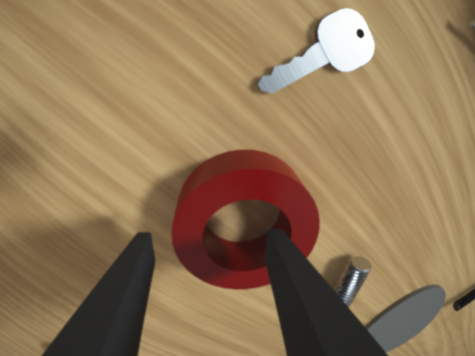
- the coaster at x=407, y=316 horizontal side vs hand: right
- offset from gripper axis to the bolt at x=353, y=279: right by 7.1 centimetres; down by 3.2 centimetres
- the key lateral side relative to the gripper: right
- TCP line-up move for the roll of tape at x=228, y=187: right by 0.6 centimetres; up by 2.1 centimetres
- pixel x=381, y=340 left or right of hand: right
